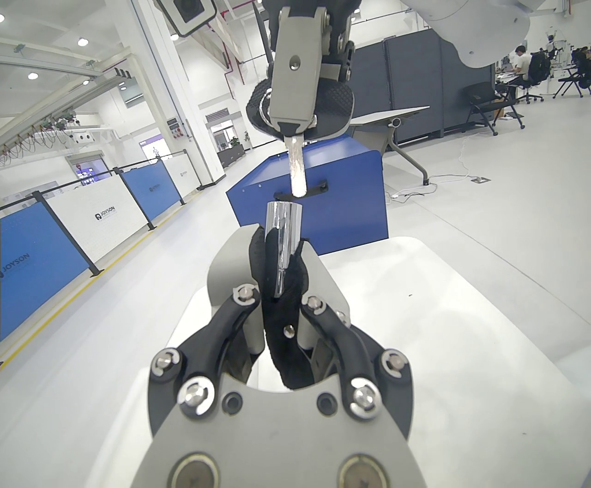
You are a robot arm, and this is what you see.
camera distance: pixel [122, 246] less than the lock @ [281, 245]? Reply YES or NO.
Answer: NO
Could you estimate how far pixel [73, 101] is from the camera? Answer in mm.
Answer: 4933 mm
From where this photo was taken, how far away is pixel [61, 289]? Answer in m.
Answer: 2.442 m
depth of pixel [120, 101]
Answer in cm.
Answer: 571.4 cm
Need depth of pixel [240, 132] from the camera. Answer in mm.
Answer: 7310 mm
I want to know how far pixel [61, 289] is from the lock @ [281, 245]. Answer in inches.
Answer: 138.5 in
